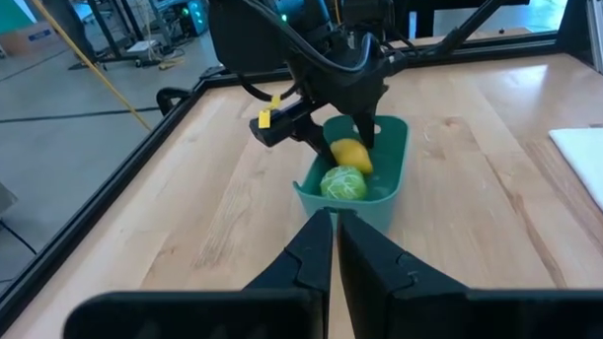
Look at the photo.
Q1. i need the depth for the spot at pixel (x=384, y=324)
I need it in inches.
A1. Roughly 2.4 inches

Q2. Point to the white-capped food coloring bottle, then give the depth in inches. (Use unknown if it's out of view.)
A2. unknown

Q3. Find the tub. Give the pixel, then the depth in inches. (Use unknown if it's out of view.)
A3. (x=383, y=202), 10.8 inches

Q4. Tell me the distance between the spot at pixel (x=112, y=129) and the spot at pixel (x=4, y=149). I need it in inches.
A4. Roughly 34.8 inches

